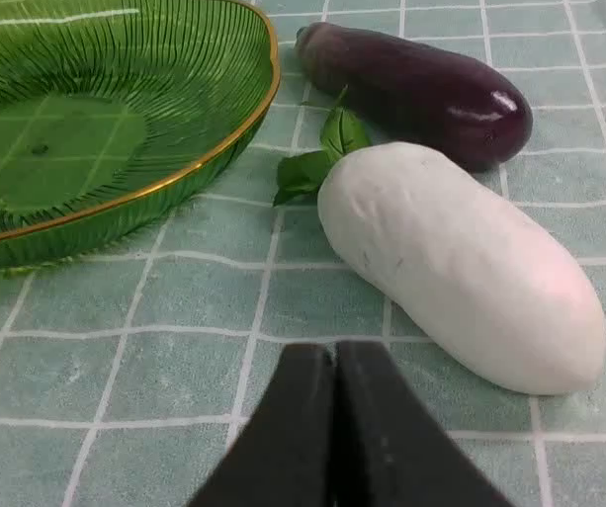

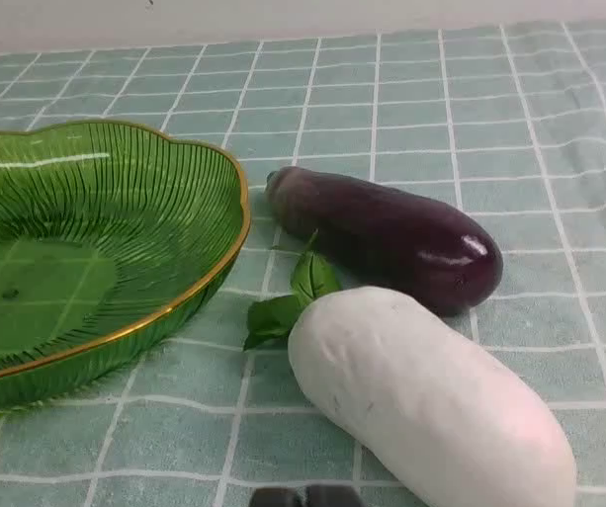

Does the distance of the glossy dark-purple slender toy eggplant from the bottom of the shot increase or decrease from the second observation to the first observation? increase
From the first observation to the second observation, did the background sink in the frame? yes
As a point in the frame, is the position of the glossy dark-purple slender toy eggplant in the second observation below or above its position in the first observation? below
